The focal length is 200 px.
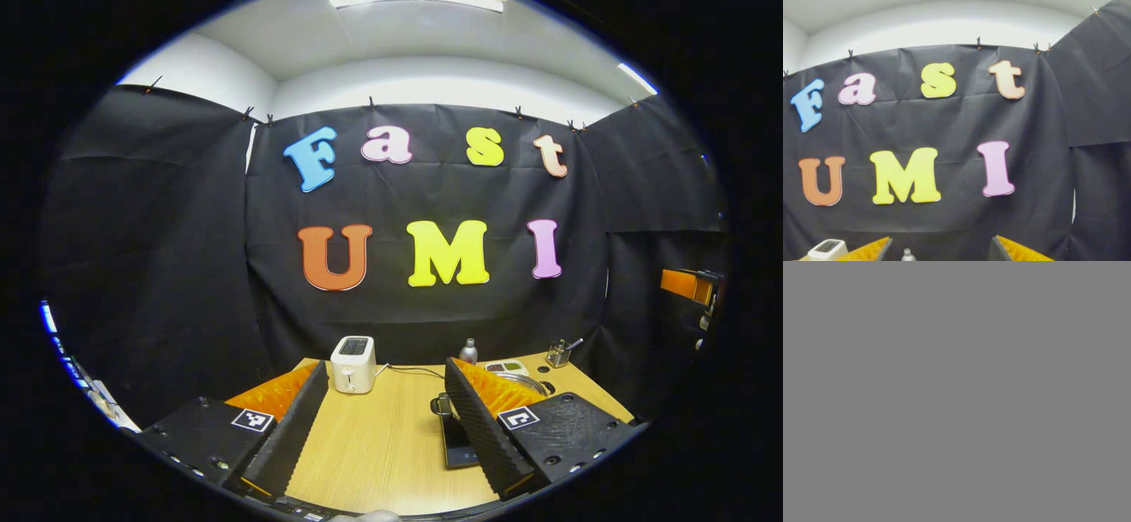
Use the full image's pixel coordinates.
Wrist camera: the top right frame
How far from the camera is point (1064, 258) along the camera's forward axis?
0.740 metres

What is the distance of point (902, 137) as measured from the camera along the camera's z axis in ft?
3.302

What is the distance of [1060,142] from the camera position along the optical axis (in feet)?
3.074

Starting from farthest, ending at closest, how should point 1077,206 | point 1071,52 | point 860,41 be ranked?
1. point 860,41
2. point 1071,52
3. point 1077,206

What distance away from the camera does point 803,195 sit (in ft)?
2.739

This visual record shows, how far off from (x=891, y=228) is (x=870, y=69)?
1118 mm

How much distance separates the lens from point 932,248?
815 mm

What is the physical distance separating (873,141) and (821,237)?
75.4 cm

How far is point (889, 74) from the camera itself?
1133 mm

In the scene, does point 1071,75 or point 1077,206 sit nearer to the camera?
point 1077,206

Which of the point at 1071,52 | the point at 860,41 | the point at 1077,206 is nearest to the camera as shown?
the point at 1077,206

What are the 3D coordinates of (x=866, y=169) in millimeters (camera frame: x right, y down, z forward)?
(-484, 221, 942)

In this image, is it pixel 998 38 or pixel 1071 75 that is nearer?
pixel 1071 75

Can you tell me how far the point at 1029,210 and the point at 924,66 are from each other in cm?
110.2

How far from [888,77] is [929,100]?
1.087ft

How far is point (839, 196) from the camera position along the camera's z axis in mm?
866

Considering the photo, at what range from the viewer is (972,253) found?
808 millimetres

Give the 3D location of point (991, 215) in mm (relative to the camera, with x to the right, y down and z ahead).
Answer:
(178, 465, 866)

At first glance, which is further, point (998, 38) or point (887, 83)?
point (998, 38)

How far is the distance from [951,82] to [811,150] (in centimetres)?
96.7

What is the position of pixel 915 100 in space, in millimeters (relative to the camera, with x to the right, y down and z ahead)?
(-230, -202, 1080)

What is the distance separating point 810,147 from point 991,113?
1.093 m

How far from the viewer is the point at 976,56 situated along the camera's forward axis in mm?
1192
